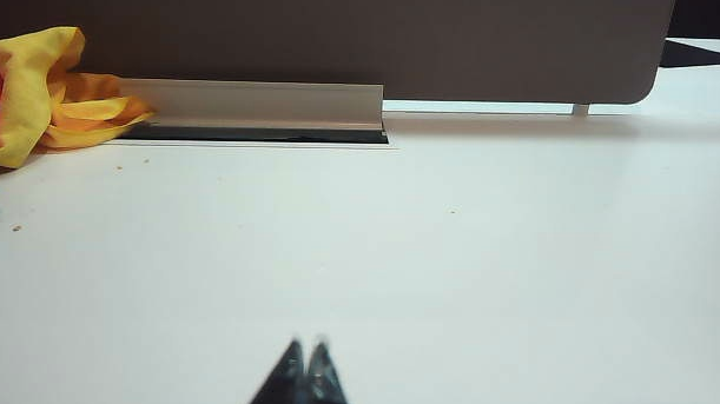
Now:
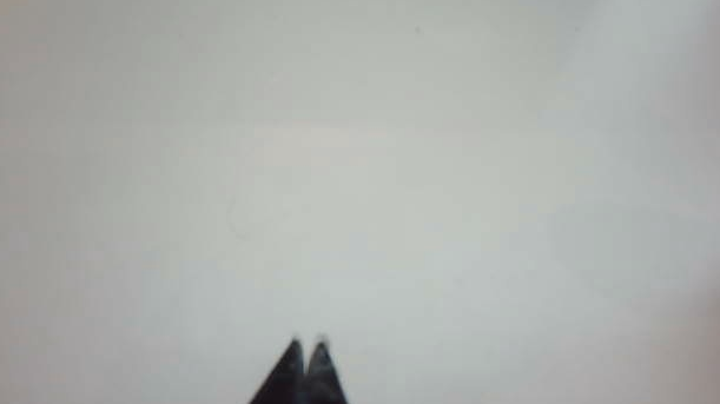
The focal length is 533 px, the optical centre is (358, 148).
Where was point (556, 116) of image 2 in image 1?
[594, 299]
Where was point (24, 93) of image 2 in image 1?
[102, 290]
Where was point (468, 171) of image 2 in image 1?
[510, 363]
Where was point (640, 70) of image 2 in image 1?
[674, 246]
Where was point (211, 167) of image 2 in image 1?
[264, 363]
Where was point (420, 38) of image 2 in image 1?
[455, 219]
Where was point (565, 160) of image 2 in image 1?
[606, 349]
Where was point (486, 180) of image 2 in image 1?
[528, 374]
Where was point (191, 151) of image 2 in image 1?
[246, 346]
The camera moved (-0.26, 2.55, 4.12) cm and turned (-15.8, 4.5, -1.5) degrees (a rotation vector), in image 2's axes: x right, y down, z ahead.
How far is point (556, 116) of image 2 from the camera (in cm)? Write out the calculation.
Match in image 1: (594, 299)
Lens distortion: small
Corrected for the turn = (594, 299) rotated by (15.8, -4.5, 1.5) degrees = (536, 151)
Shift in y = 151 - 116 = 35 px
Pixels from centre = 151 - 148 = 3 px
Depth = (focal length * move down - pixels from centre * move ahead) / shift = (533 * 2.55 - 3 * 4.12) / 35 = (1359.15 - 12.36) / 35 = 1346.79 / 35 = 38.5 cm
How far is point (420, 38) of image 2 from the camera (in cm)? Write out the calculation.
Match in image 1: (455, 219)
Lens distortion: small
Corrected for the turn = (455, 219) rotated by (15.8, -4.5, 1.5) degrees = (412, 73)
Shift in y = 73 - 38 = 35 px
Pixels from centre = 73 - 148 = -75 px
Depth = (focal length * move down - pixels from centre * move ahead) / shift = (533 * 2.55 - (-75) * 4.12) / 35 = (1359.15 - (-309)) / 35 = 1668.15 / 35 = 47.7 cm
